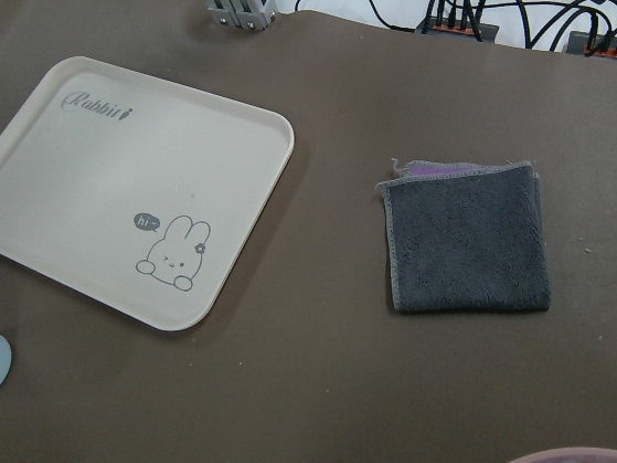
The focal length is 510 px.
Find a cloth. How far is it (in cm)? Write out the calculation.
Location: (465, 220)
Opposite edges: (388, 236), (542, 235)
Size in pixels = √((542 − 388)² + (236 − 235)²) = 154 px
True size ≈ 12.3 cm
Distance = focal length × true size / size in pixels = 510 × 12.3 / 154 = 40.7 cm
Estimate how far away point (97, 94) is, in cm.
54.9
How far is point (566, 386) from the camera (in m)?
0.369
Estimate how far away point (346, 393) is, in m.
0.389
